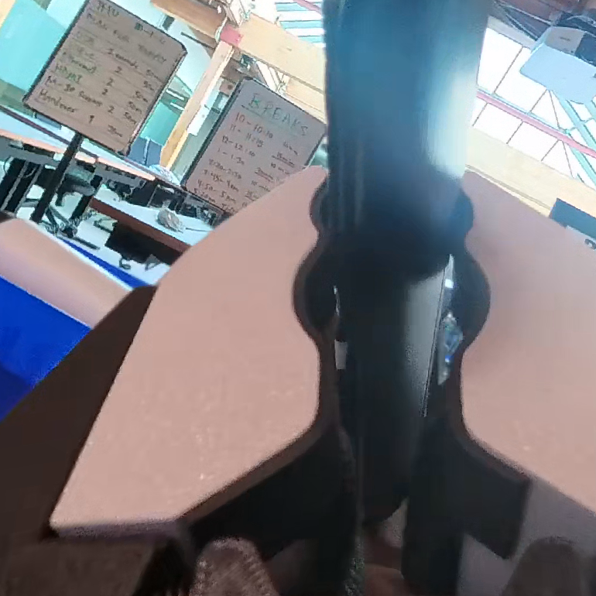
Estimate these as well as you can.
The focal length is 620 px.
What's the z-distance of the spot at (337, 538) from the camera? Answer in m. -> 0.127
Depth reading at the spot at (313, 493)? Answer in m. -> 0.076
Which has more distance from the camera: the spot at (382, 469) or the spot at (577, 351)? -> spot at (382, 469)
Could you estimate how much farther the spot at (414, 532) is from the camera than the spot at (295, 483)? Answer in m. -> 0.024
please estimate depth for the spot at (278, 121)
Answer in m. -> 1.566
